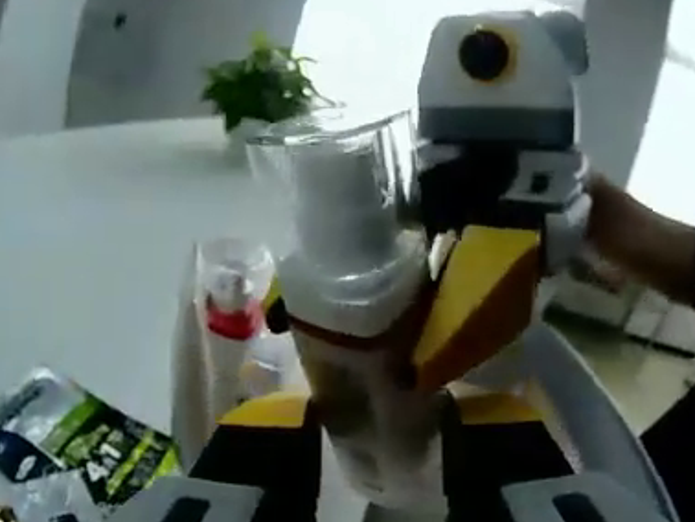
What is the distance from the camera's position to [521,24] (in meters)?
0.13

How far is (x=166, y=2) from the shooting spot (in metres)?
2.16

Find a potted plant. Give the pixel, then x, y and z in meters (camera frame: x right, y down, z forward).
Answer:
(262, 85), at (-0.240, -0.475, 0.976)

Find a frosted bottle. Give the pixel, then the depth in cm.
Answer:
(368, 405), 9.1 cm

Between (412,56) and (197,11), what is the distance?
154.5cm

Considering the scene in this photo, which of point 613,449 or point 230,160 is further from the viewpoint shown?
point 230,160

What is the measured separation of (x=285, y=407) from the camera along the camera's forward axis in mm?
103

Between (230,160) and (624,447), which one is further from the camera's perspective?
(230,160)

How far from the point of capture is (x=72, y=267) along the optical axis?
40.3cm

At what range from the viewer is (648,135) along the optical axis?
185.2cm

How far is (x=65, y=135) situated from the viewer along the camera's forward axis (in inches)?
34.27

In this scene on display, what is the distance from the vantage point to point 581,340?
2044 mm

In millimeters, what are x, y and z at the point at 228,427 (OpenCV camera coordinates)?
(-31, 44, 92)

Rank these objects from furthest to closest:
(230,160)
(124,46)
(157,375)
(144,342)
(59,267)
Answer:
(124,46) → (230,160) → (59,267) → (144,342) → (157,375)

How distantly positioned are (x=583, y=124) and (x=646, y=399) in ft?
5.45

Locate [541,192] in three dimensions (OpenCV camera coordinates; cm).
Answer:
(6.3, -2.1, 11.4)

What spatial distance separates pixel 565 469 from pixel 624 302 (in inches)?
104.51

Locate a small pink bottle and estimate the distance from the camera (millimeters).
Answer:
[228, 295], 206 millimeters

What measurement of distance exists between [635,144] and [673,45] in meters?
0.81

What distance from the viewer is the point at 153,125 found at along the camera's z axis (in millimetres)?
1219
